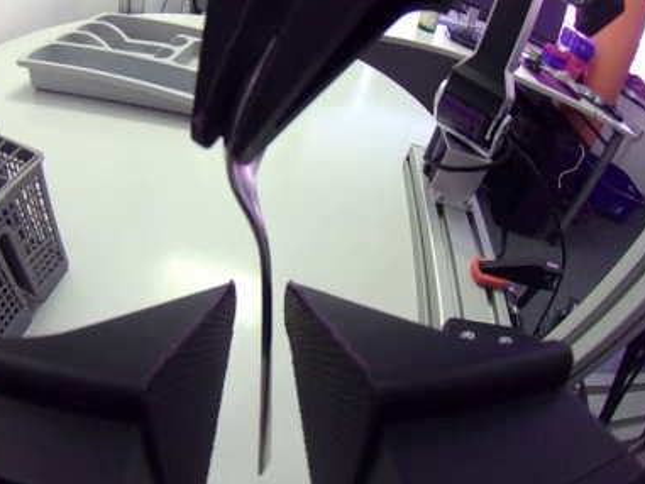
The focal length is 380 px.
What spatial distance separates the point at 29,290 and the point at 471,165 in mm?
439

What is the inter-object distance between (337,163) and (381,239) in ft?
0.44

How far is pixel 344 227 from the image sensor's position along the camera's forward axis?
16.07 inches

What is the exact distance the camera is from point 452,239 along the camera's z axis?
378mm

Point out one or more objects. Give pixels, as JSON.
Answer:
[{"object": "tray", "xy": [99, 61]}]

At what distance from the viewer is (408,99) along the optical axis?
712 mm

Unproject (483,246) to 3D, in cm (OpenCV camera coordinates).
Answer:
(17.0, 0.8, 38.2)

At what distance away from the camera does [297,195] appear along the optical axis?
424 millimetres

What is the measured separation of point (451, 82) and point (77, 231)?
0.41 meters

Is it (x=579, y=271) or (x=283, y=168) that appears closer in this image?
(x=283, y=168)

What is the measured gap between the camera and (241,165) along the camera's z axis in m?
0.08

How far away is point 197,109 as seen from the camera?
6.9 centimetres

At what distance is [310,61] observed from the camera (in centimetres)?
6.4

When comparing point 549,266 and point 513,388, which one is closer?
point 513,388

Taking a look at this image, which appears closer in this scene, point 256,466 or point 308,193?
point 256,466

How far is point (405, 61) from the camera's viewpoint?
4.760 feet

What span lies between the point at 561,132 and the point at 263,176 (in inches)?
60.81

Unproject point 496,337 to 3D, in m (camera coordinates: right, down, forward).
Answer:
(0.149, 0.083, 0.295)
